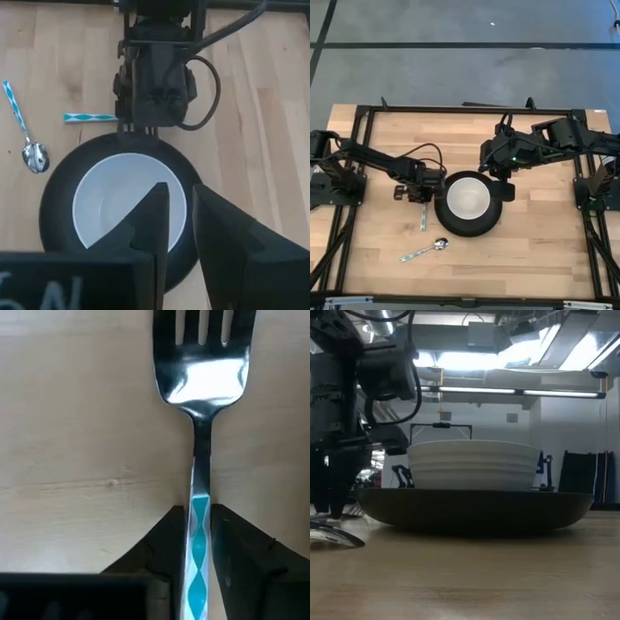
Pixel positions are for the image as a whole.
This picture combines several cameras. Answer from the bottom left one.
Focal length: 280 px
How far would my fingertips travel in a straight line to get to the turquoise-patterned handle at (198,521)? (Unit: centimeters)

0.3 centimetres

